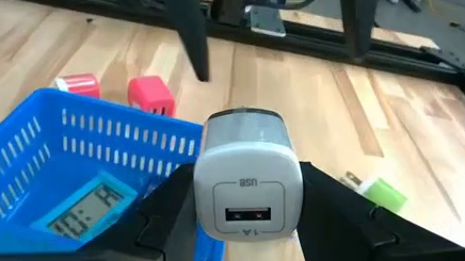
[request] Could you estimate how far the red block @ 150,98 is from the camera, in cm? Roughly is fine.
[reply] 31 cm
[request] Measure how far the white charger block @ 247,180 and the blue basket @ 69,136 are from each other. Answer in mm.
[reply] 218 mm
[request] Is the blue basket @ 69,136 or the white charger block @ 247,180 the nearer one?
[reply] the white charger block
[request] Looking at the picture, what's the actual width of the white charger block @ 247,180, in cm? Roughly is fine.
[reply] 3 cm
